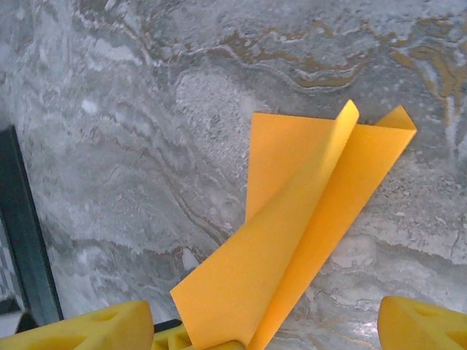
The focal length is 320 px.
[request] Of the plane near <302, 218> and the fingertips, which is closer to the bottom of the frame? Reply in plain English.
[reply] The fingertips are nearer the bottom of the frame than the plane near <302, 218>.
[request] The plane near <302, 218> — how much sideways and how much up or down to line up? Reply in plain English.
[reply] That's 1.7 cm right and 0.2 cm up.
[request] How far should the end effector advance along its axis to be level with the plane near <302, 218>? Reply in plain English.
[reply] 5.4 cm along the approach axis.
